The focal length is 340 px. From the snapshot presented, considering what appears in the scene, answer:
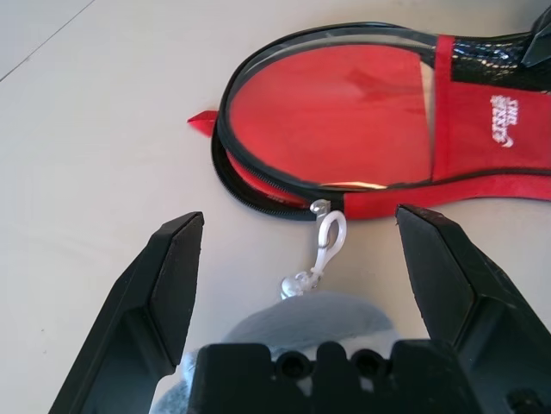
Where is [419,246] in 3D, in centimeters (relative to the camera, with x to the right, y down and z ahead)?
(4.5, 1.2, 10.5)

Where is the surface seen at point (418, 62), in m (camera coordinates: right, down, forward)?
(0.112, -0.114, 0.265)

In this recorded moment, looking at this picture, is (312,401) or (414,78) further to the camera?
(414,78)

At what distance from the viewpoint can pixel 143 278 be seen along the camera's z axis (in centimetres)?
8.3

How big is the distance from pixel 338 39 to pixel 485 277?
26.4cm

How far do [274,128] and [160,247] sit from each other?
17.8cm

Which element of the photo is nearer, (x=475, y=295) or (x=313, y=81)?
(x=475, y=295)

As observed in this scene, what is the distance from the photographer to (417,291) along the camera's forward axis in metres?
0.105

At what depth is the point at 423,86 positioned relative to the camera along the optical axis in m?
0.254

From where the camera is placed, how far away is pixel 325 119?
0.254 meters

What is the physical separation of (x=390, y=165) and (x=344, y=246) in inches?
2.53

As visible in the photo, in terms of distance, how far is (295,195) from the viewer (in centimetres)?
22.6

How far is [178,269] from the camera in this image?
9.7cm

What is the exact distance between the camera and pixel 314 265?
0.210 meters

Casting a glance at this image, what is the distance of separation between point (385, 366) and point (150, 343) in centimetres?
5.3

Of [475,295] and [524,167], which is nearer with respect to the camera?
[475,295]

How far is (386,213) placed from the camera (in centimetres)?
21.6
